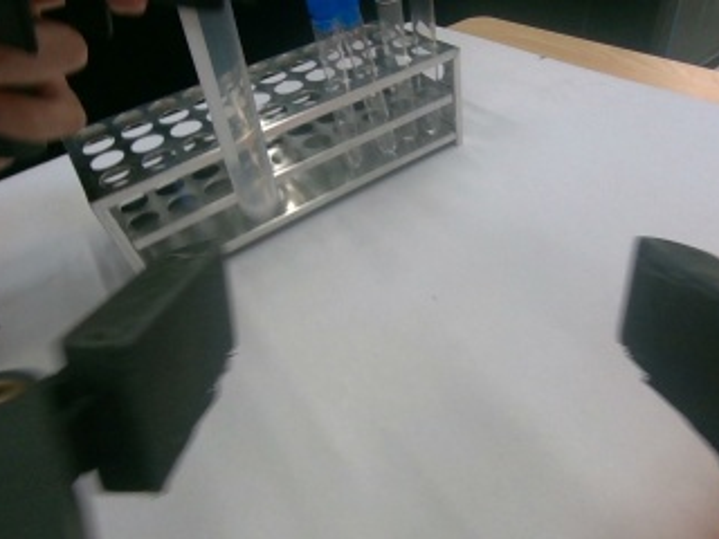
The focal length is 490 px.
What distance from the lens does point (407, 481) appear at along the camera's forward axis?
195 mm

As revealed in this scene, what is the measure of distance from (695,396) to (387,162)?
0.288 m

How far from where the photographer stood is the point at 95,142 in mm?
303

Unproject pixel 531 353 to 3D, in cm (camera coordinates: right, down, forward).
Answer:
(8.1, 4.0, 22.6)

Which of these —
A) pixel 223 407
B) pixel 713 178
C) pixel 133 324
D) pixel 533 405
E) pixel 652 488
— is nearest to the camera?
pixel 133 324

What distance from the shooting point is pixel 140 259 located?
283mm

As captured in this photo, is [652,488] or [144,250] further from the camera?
[144,250]

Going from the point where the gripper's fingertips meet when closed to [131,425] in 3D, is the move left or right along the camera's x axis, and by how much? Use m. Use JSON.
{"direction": "left", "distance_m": 0.047}

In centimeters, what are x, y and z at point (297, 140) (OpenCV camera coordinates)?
(-3.9, -8.3, 31.9)

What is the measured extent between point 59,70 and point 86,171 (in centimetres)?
8.1

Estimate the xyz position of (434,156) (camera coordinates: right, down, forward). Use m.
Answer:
(0.057, -0.085, 0.363)

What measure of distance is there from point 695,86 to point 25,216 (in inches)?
22.66

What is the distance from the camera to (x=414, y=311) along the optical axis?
25.8cm

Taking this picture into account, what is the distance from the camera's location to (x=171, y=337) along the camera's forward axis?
0.242ft

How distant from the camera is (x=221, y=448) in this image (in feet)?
0.729

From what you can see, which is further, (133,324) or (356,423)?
(356,423)

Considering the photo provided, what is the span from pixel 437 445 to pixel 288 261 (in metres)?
0.150

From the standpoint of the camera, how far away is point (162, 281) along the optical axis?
7.9 centimetres

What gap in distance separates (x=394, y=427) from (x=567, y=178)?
0.680 ft

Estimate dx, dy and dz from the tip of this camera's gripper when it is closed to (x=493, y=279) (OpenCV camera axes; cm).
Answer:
(5.7, -0.1, 15.3)

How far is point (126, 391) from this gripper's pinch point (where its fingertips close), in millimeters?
66

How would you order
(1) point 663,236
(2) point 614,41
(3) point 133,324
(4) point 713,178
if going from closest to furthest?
(3) point 133,324 < (1) point 663,236 < (4) point 713,178 < (2) point 614,41

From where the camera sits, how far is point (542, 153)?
0.342 m

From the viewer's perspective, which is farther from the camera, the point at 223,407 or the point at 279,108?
the point at 279,108

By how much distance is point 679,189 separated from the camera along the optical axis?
0.288m

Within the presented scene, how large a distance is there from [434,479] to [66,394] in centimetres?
16.0

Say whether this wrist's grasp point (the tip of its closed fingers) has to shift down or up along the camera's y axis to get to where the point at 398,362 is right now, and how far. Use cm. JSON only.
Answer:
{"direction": "down", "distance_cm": 3.9}
